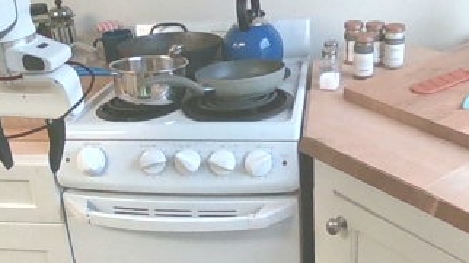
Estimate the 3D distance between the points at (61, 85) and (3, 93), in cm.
10.5
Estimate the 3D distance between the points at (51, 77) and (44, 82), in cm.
2.2
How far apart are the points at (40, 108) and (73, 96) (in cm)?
5.6
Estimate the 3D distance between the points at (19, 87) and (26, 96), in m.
0.02
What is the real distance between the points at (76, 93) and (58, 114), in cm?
4.0
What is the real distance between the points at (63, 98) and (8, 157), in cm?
17.6
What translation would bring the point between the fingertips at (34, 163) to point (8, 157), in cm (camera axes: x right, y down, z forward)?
-4.2, -0.9, -0.1
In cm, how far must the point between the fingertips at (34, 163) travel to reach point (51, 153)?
5.3
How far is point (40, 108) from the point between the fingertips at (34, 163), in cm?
11.8
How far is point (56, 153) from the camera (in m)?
0.89
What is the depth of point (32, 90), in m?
0.84
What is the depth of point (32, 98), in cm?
84.3
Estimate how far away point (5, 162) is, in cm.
91.7
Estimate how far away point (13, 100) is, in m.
0.85
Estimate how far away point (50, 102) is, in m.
0.84
